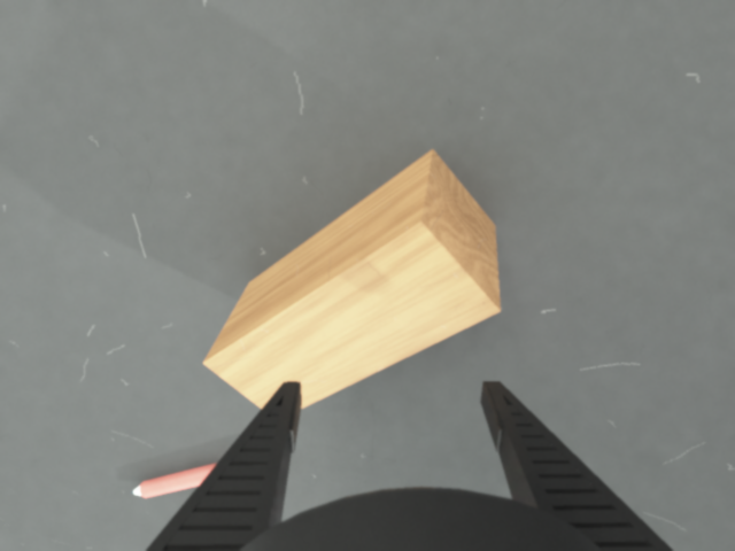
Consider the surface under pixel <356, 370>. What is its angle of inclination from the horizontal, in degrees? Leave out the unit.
0
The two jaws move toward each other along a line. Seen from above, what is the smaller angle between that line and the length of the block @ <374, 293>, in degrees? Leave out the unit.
42
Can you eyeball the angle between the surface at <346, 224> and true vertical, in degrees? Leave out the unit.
0
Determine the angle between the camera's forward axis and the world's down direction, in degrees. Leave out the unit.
38
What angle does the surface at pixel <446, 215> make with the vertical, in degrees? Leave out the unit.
0
